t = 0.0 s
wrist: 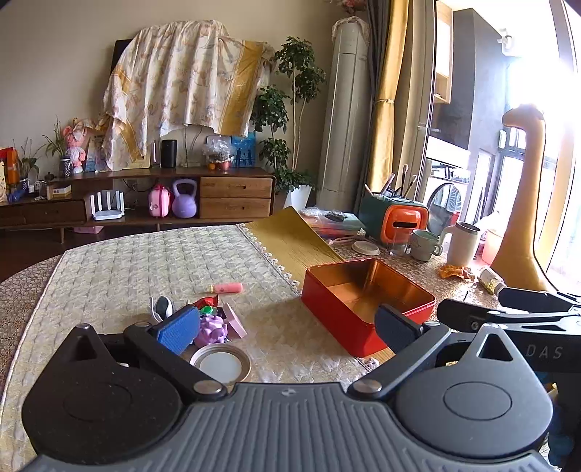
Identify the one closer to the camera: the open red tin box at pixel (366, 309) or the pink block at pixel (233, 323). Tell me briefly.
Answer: Closer: the pink block
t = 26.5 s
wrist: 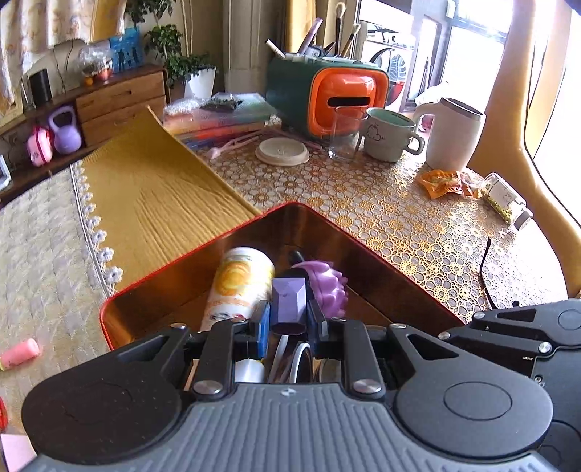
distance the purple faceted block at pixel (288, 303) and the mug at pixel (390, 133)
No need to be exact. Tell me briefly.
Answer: Estimated: 14 inches.
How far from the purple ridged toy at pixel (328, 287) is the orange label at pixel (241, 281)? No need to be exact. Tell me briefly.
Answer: I get 2 inches.
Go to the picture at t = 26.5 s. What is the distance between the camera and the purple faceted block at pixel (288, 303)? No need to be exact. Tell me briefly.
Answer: The depth is 6 inches.
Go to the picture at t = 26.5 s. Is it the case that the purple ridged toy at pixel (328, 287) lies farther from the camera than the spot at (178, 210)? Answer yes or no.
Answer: no
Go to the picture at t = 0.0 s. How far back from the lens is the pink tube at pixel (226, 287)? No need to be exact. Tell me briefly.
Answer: Its depth is about 19 inches.
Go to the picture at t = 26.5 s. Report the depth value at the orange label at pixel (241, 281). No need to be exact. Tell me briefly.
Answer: That's 7 inches.
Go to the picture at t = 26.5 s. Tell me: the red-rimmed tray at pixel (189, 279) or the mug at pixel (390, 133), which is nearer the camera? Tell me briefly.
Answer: The red-rimmed tray is closest.
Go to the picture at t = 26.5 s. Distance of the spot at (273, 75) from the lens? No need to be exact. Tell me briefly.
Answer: It's 17 inches away.
